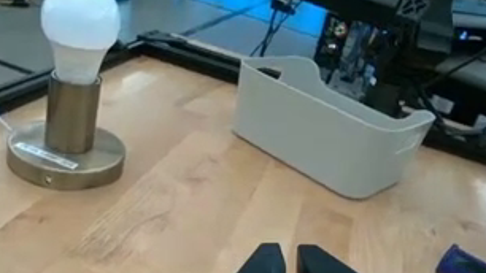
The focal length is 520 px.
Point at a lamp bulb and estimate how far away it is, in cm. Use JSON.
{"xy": [80, 15], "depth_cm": 37.8}
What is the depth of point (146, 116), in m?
0.583
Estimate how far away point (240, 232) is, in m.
0.418
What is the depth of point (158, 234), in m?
0.388
